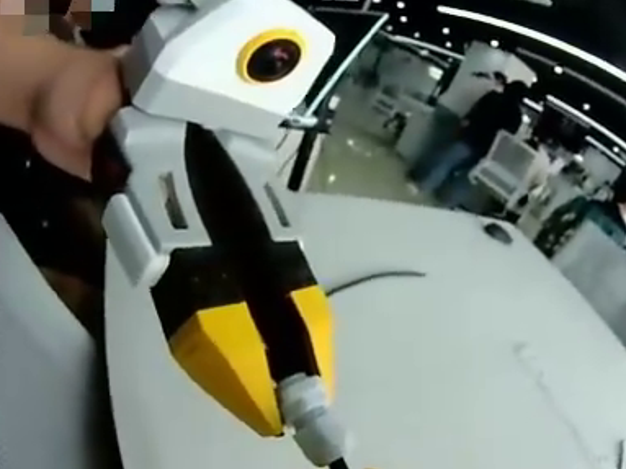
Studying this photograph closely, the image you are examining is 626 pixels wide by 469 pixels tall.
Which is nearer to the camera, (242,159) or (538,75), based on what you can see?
(242,159)

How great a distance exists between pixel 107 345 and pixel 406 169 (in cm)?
381.7

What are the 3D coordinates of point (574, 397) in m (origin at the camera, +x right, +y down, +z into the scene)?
(0.467, 0.266, 0.433)

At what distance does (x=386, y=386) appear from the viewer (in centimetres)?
35.7

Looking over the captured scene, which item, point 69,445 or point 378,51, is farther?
point 378,51

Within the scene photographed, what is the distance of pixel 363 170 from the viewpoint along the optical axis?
11.033 ft

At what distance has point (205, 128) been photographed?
0.156m

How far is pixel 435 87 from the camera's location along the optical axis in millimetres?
4297

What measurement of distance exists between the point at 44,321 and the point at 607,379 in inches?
38.50

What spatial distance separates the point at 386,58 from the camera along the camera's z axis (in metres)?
4.683

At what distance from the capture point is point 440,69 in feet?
13.991

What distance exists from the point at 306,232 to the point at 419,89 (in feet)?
15.176

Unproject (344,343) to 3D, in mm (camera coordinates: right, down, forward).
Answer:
(37, 129, 394)

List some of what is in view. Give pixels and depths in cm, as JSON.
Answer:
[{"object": "gland", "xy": [309, 409], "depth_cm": 11.0}]

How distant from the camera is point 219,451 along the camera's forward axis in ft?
0.796

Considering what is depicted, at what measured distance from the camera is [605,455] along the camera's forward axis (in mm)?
330

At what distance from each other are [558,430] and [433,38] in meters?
5.584

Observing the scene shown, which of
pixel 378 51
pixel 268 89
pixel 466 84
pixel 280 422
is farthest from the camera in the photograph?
pixel 378 51
